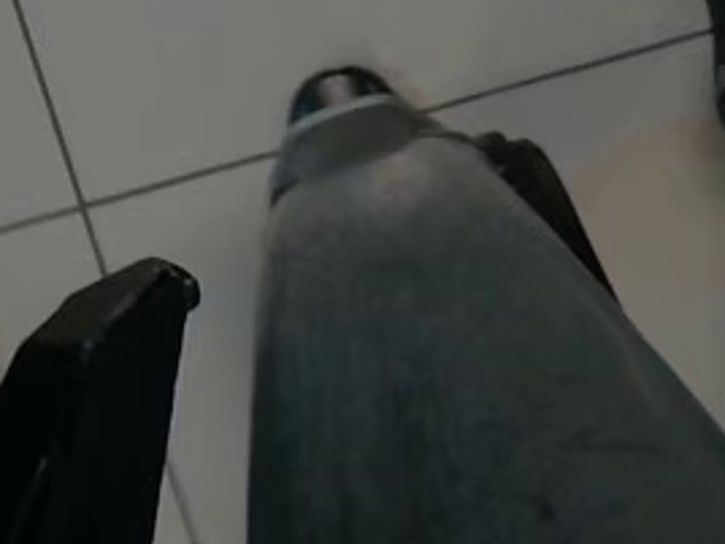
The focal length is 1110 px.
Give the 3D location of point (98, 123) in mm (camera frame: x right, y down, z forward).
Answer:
(-142, -81, 597)

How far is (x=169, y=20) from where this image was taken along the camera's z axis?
588mm

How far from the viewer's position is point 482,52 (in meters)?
0.605

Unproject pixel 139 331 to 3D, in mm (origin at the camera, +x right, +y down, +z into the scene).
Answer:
(-20, 5, 103)

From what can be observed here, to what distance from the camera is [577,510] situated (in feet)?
0.405

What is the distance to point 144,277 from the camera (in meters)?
0.110

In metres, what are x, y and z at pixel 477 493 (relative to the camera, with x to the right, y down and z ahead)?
(0.013, 0.025, 0.129)

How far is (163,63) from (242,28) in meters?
0.046

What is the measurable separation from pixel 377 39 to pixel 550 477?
19.39 inches

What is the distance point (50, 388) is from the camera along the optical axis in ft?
0.286

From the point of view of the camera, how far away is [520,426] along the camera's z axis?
5.42 inches

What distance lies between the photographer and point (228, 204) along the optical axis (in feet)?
2.011

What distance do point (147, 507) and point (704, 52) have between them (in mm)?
574

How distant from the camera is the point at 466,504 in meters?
0.129

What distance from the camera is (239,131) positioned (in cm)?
60.4

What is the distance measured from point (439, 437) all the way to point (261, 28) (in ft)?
1.578

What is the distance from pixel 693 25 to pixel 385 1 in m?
0.177
